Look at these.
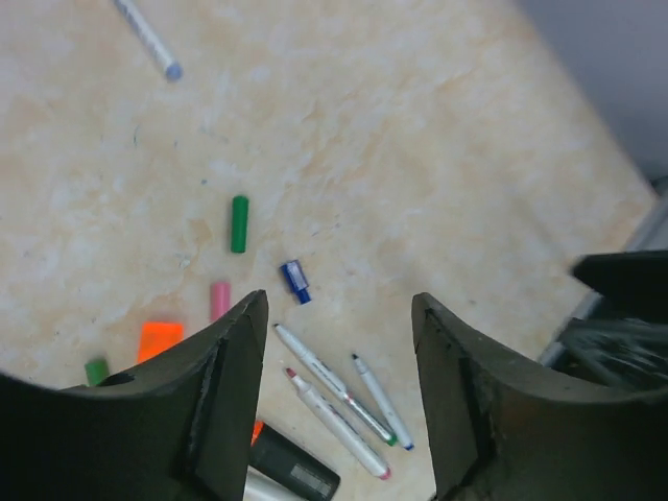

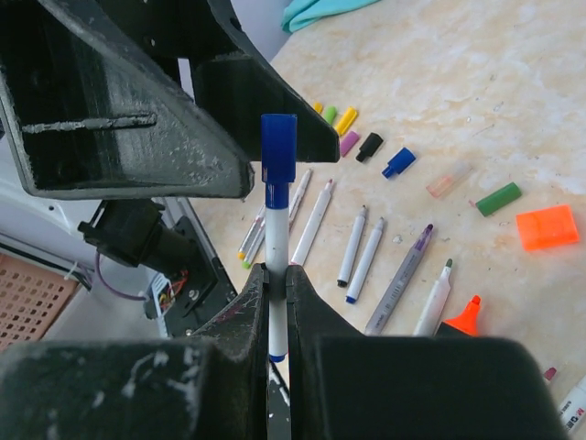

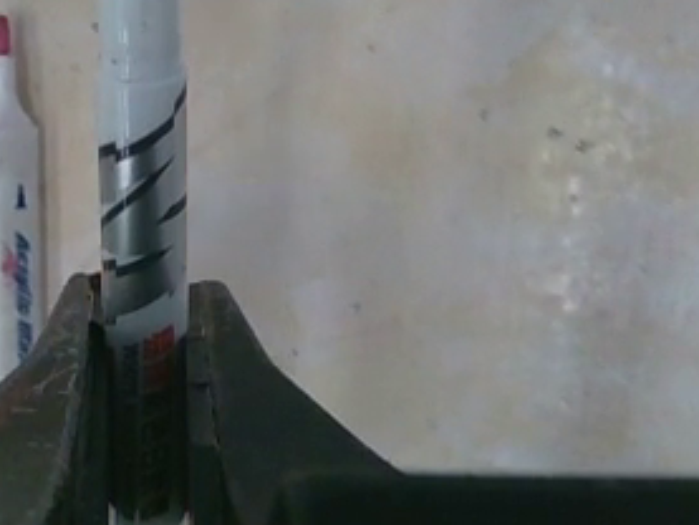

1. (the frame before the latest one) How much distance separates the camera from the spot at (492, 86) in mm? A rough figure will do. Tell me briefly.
327 millimetres, roughly.
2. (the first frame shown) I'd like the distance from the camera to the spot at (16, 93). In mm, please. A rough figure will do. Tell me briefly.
Looks like 278 millimetres.
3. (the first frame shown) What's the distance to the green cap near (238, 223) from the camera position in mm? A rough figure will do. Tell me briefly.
I'd say 300 millimetres.
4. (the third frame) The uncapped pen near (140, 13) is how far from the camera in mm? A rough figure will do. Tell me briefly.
That's 95 millimetres.
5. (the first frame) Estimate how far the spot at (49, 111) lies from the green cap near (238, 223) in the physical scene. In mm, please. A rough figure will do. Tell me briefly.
I'd say 152 millimetres.
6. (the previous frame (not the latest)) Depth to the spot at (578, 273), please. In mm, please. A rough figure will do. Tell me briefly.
About 219 millimetres.
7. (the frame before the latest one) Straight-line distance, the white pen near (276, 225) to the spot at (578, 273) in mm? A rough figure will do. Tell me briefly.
204 millimetres or so.
